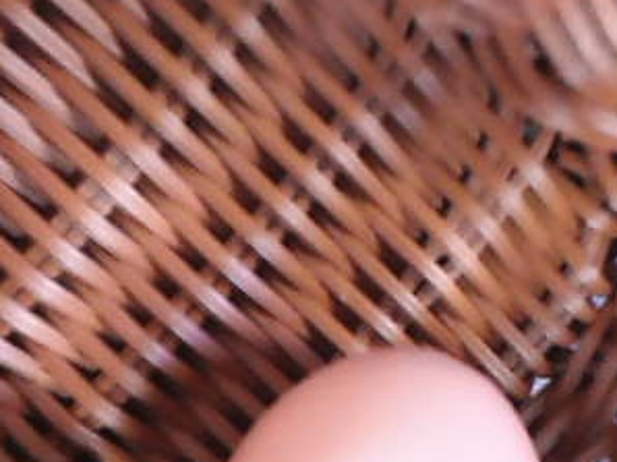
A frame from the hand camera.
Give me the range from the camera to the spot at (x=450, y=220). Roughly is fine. Approximately 13 centimetres
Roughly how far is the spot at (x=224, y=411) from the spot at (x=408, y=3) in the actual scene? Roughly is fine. Approximately 6 centimetres
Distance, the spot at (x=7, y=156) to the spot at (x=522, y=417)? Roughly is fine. Approximately 8 centimetres
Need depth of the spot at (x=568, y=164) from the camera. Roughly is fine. Approximately 14 centimetres
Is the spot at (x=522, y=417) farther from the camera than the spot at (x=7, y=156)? Yes
